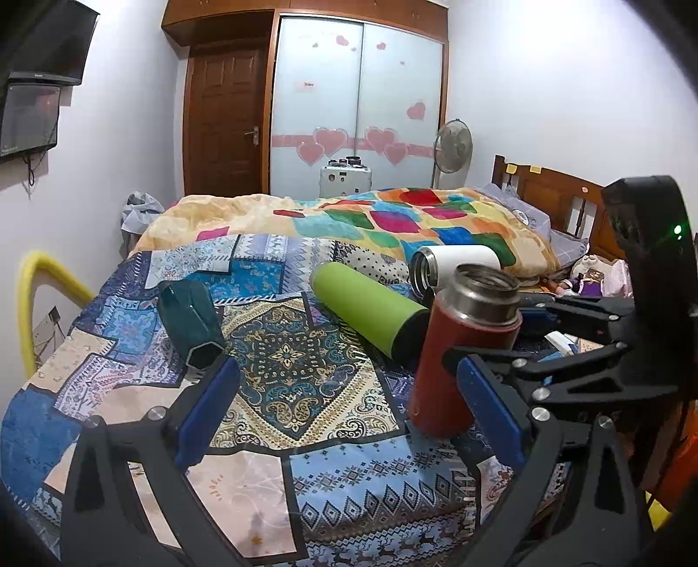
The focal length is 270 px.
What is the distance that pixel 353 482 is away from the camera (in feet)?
0.497

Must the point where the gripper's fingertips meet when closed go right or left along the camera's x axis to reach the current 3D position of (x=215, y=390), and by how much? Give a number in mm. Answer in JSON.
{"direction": "left", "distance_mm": 50}

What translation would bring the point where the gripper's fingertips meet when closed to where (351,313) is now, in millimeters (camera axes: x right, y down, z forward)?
(2, 2, 172)

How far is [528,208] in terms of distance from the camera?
1148mm

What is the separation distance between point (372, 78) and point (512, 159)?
1295 mm

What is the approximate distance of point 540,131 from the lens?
1.112 meters

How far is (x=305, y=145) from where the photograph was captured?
194.0 cm

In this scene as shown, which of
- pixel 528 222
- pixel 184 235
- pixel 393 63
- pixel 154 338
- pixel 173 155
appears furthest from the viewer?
pixel 173 155

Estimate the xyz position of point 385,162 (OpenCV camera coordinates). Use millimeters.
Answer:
(304, -1015, 2135)

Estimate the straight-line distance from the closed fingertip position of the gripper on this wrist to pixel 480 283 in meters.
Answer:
0.080

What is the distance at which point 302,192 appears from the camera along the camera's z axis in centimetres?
211.4

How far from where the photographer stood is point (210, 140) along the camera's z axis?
2.153 metres

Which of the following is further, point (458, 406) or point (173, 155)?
point (173, 155)

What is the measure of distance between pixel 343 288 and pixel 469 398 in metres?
0.237

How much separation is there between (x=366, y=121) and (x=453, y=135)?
0.738 meters

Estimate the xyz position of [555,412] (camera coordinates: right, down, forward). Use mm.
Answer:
(80, 51, 72)

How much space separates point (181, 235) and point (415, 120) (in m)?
2.147

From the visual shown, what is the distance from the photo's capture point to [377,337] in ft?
0.881

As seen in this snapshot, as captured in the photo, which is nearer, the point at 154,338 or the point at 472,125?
the point at 154,338

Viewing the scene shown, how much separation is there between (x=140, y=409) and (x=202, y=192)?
277.3 cm

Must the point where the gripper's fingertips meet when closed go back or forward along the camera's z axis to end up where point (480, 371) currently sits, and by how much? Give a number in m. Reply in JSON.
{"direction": "back", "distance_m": 0.038}

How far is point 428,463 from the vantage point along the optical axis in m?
0.168

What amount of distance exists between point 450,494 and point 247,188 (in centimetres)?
282.3

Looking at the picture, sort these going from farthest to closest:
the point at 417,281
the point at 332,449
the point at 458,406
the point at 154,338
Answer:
1. the point at 417,281
2. the point at 154,338
3. the point at 332,449
4. the point at 458,406

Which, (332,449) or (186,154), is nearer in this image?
(332,449)

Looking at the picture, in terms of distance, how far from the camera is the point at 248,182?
246.2 cm

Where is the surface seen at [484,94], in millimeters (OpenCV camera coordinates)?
(1020, -1410, 1474)
